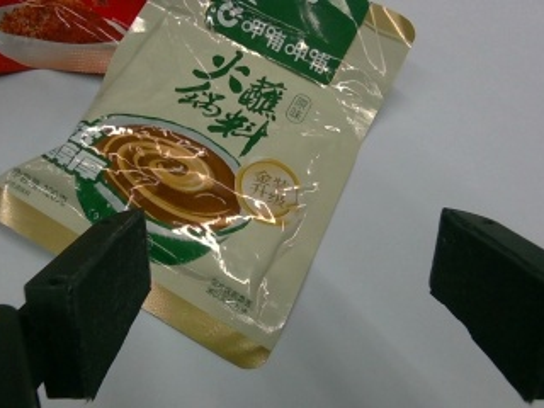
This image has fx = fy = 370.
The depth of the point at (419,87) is 0.21 m.
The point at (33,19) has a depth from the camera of 0.17 m.
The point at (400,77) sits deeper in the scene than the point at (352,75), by 0.03 m.
